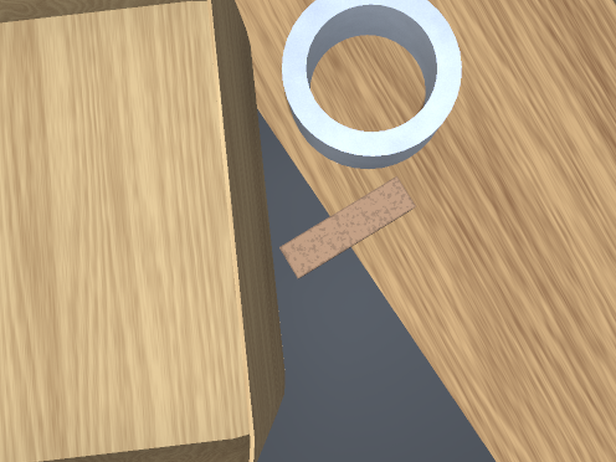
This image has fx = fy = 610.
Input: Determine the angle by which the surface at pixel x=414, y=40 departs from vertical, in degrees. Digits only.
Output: 0
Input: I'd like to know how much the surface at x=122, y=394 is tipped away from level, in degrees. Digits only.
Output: 0
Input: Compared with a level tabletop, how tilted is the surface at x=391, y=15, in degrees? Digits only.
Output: 90
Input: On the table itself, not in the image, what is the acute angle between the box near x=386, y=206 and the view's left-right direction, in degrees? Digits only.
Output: 31
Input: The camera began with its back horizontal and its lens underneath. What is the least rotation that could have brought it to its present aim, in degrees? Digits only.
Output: 4
